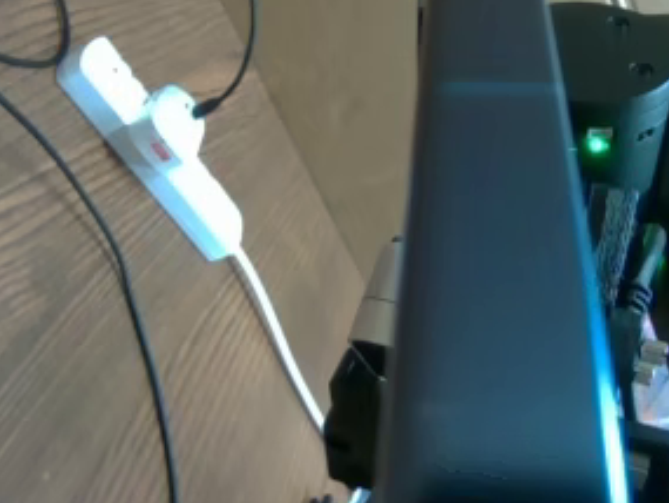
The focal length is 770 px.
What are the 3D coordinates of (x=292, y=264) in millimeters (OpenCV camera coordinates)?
(-43, 14, 851)

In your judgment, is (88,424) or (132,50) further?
(132,50)

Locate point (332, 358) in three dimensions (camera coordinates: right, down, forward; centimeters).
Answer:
(0.0, 11.8, 85.5)

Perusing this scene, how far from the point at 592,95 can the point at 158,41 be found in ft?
2.03

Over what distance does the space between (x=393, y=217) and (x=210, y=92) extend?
0.30 metres

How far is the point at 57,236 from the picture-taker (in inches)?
20.69

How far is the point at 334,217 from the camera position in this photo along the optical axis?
1.02m

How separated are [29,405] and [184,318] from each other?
18.2cm

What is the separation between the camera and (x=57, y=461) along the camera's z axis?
456mm

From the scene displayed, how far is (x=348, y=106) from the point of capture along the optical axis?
95.0 cm

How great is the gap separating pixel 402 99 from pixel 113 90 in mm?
422

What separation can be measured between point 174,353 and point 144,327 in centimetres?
3.6

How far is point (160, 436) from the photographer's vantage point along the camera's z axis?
1.797 ft

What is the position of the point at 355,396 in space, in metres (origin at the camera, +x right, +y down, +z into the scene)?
(0.007, 0.042, 0.225)

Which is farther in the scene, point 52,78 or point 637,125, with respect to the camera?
point 52,78

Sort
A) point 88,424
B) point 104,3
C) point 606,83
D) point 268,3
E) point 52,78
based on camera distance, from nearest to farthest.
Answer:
point 606,83 → point 88,424 → point 52,78 → point 104,3 → point 268,3

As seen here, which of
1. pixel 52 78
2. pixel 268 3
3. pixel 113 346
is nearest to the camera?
pixel 113 346

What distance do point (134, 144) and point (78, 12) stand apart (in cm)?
12.9

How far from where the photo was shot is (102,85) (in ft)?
1.94

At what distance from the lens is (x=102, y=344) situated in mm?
526

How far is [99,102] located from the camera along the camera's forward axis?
59.2 centimetres

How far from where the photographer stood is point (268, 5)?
3.015 feet
